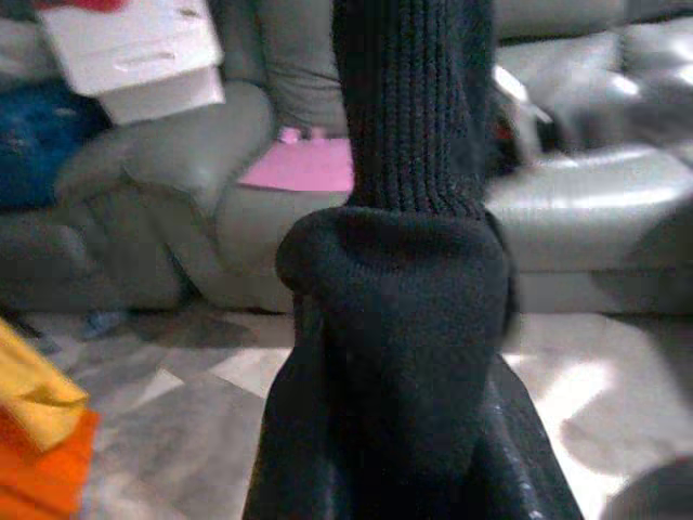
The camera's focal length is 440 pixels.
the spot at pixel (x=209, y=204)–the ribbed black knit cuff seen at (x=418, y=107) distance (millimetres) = 1005
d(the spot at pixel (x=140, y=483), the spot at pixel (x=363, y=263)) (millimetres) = 1135
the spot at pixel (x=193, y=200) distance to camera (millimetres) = 992
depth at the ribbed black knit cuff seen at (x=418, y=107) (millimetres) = 63
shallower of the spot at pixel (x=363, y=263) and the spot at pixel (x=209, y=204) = spot at pixel (x=363, y=263)
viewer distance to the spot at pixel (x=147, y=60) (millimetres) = 1059
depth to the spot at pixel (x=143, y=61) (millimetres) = 1057
